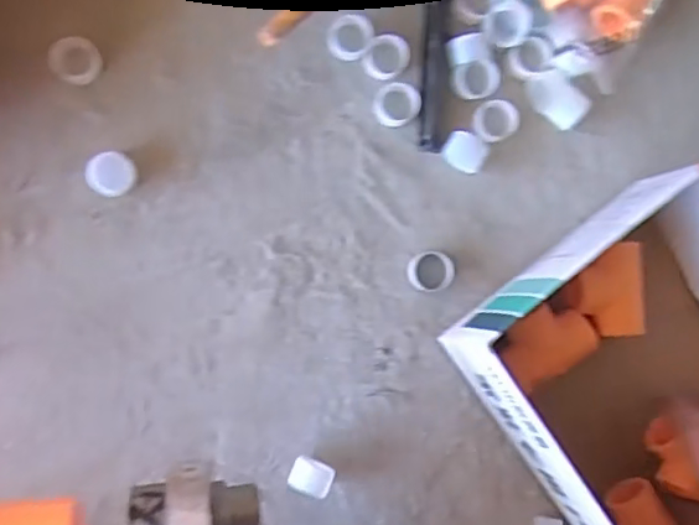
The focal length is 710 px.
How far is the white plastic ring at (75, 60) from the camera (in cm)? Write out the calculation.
Endpoints: (47, 60), (102, 60)
Actual size ≈ 3.7 cm
Size in the image = 102 - 47 = 55 px
Distance from the camera = focal length · actual size / size in the image = 710 · 3.7 / 55 = 47.8 cm
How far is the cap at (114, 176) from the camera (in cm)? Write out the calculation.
Endpoints: (84, 173), (137, 173)
Actual size ≈ 3.6 cm
Size in the image = 137 - 84 = 53 px
Distance from the camera = focal length · actual size / size in the image = 710 · 3.6 / 53 = 48.2 cm
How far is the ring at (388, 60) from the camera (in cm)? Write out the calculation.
Endpoints: (362, 57), (410, 57)
Actual size ≈ 3.4 cm
Size in the image = 410 - 362 = 48 px
Distance from the camera = focal length · actual size / size in the image = 710 · 3.4 / 48 = 50.3 cm
